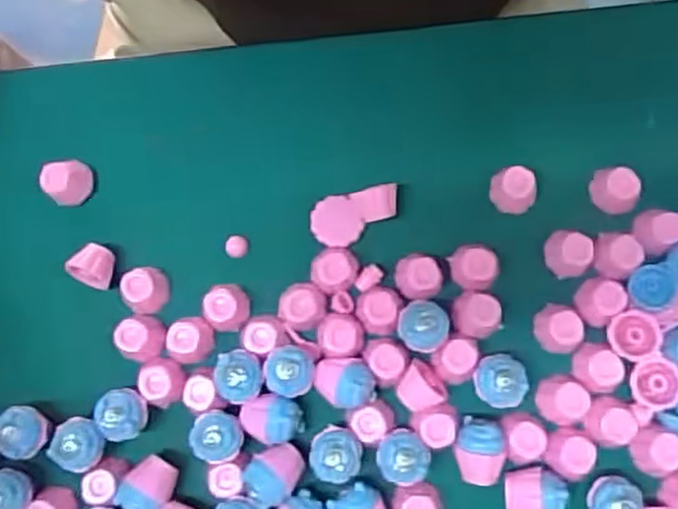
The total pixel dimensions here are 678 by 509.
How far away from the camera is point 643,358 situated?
276mm

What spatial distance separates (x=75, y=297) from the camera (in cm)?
35.0

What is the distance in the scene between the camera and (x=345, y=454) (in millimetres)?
267

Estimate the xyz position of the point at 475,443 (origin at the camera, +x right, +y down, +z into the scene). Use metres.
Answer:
(0.054, 0.074, 0.271)

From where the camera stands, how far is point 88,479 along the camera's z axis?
277mm

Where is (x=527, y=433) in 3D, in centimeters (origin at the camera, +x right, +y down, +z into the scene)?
(7.5, 7.1, 27.4)

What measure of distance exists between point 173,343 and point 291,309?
0.167 ft

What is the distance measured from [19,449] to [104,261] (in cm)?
8.1

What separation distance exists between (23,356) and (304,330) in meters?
0.145

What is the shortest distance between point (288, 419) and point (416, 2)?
243mm

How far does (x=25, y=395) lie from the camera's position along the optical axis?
1.085 feet

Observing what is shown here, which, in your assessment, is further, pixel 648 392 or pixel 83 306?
pixel 83 306

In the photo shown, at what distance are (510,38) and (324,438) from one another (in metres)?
0.239

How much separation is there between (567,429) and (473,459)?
0.044 meters

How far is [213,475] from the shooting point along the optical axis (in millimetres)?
275

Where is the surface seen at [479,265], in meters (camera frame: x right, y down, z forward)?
(0.059, 0.004, 0.284)

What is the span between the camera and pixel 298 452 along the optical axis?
277mm

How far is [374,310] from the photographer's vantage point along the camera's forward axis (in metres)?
0.282

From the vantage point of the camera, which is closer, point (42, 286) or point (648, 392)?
point (648, 392)

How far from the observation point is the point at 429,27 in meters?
0.387
